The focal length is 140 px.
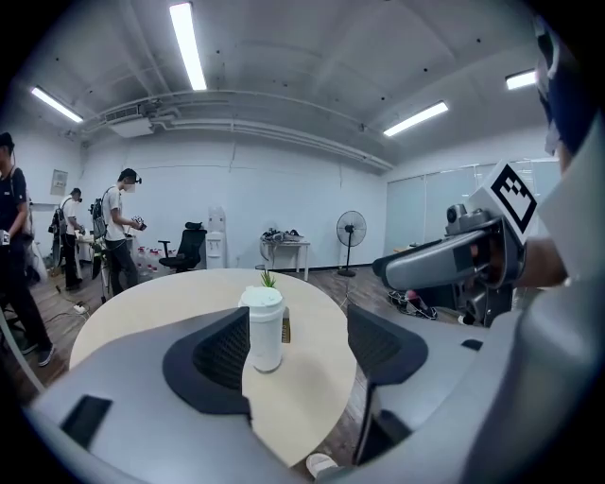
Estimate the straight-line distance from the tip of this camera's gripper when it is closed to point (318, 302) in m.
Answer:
0.508

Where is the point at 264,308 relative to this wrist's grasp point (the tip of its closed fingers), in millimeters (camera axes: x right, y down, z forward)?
(-71, 60, 106)

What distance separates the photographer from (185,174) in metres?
2.127

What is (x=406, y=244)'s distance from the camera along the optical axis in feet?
10.110

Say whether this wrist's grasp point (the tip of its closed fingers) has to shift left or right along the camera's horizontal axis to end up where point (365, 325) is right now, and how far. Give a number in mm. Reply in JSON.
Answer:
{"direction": "right", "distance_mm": 27}

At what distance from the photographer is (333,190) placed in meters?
3.252

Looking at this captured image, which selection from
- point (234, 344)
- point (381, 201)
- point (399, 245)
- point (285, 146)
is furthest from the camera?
point (381, 201)

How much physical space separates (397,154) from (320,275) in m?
3.891

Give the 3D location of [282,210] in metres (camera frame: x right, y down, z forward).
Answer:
(-0.419, -0.602, 2.882)

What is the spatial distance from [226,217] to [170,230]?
1123 millimetres

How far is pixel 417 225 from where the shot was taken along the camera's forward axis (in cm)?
281.2

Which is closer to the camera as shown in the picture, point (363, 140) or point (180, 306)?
point (180, 306)

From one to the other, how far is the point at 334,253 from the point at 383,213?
2.036 m

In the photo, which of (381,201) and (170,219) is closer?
(170,219)

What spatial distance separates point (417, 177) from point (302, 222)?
3016mm

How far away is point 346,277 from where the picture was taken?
9.714ft

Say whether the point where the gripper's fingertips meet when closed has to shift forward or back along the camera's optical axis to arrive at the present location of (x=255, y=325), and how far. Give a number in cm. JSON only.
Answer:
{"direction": "forward", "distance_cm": 10.3}

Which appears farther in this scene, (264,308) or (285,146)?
(285,146)

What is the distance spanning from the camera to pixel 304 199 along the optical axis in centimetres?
303.1

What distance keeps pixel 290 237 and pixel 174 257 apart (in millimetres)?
1929

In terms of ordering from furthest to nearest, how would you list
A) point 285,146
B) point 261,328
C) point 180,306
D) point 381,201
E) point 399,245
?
1. point 381,201
2. point 399,245
3. point 285,146
4. point 180,306
5. point 261,328

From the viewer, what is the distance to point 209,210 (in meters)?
2.236

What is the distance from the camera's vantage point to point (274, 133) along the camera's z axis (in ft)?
7.386

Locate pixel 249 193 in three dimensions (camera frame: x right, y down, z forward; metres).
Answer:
(-1.042, -0.903, 2.615)

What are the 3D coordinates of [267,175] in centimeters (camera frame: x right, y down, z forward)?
(-70.0, -130.5, 270.9)

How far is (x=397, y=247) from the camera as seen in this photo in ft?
11.015

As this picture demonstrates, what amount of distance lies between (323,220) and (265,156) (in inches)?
74.27
